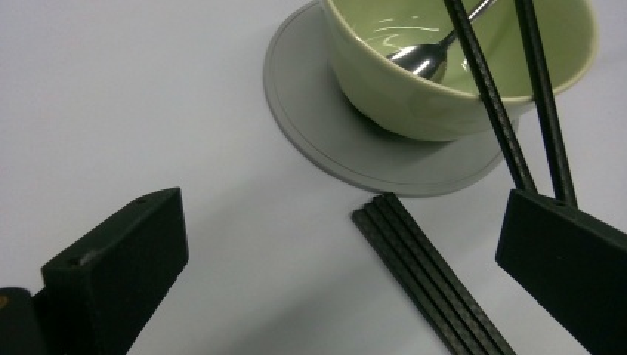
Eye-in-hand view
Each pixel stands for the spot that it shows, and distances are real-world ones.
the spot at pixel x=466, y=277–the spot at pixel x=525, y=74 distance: 107 millimetres
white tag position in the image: Not found
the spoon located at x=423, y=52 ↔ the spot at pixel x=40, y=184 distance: 203 millimetres
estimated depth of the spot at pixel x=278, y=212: 160 millimetres
